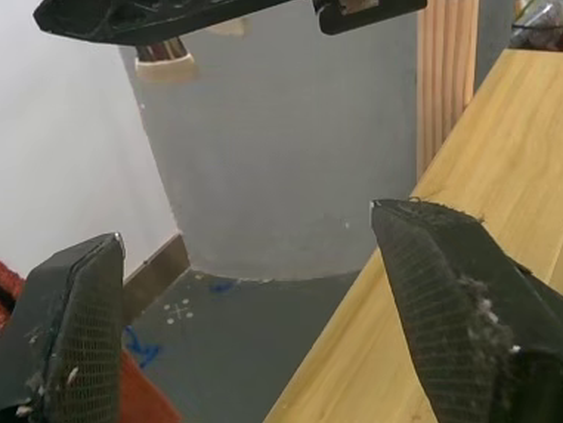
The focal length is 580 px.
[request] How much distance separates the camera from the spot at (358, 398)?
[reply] That's 33.7 centimetres.
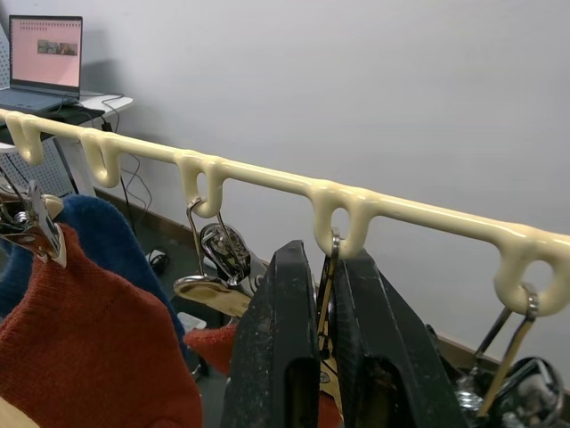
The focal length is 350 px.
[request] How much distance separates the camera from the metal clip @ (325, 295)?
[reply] That's 8.8 centimetres.
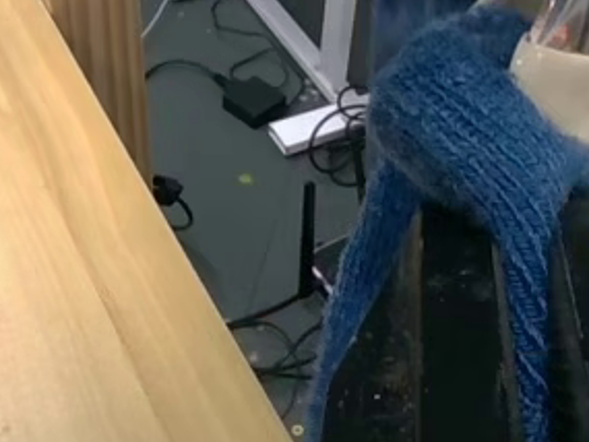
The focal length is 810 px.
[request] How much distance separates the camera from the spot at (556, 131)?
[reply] That's 8.4 centimetres.
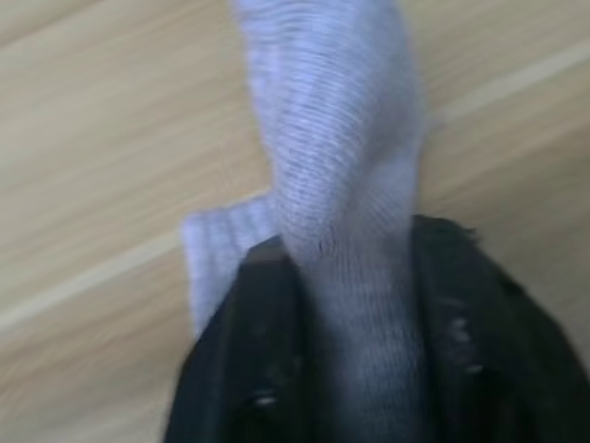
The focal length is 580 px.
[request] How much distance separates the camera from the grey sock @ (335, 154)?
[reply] That's 8.4 centimetres.
